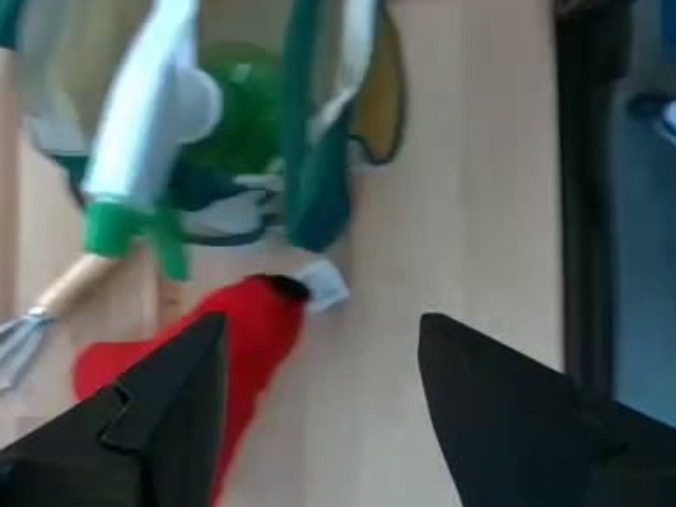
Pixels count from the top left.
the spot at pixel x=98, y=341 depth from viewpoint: 12.8 in.
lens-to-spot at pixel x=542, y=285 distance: 13.1 in.
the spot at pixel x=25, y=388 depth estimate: 12.7 in.
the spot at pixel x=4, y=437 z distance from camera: 12.6 in.
